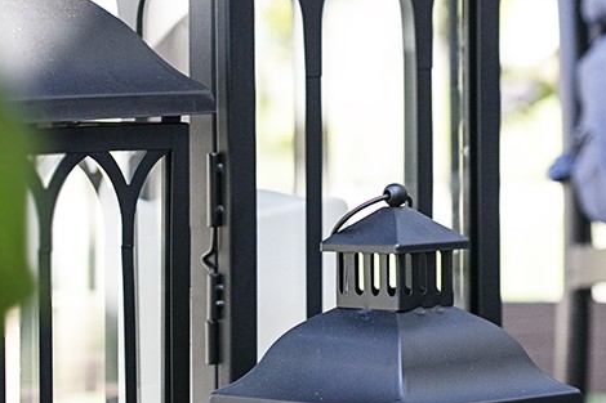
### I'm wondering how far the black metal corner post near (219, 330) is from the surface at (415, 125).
about 0.5ft

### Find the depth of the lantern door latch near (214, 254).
about 5.3ft

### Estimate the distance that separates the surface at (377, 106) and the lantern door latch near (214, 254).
about 0.4ft

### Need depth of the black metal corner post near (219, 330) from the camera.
about 5.3ft

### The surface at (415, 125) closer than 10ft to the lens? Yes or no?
yes

